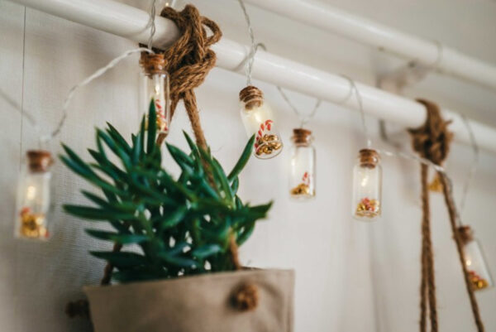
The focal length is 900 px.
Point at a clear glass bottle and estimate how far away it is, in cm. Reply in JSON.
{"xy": [34, 197], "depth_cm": 48.7}
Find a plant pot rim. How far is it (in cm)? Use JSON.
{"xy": [192, 277], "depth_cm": 48.4}
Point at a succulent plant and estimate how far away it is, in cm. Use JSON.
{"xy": [163, 205], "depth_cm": 52.1}
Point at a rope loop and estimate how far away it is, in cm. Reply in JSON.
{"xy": [189, 51], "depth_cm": 58.8}
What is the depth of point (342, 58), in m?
0.77
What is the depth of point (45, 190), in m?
0.49
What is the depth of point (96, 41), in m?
0.61
